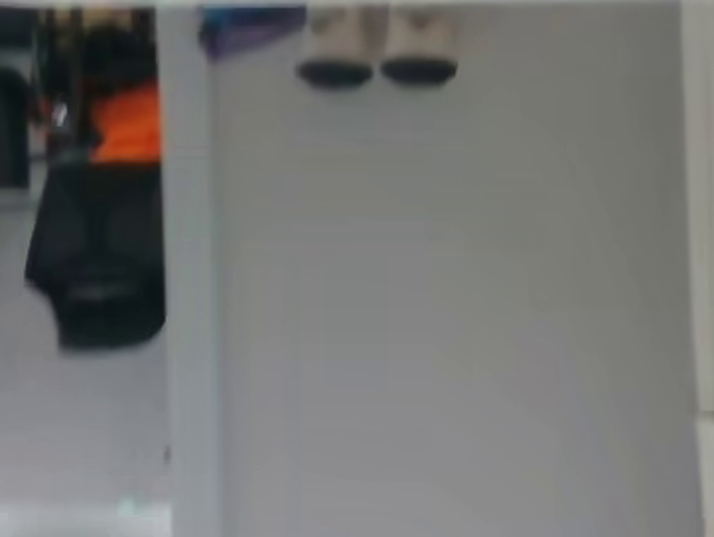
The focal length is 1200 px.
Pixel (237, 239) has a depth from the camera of 5 feet.
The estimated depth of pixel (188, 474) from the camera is 5 feet.
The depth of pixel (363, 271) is 5 feet.
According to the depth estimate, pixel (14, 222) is 12 feet from the camera.
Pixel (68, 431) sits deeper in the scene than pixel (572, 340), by 8 feet.
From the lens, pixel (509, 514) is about 5 feet away.
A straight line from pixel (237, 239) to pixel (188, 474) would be 1 foot long.
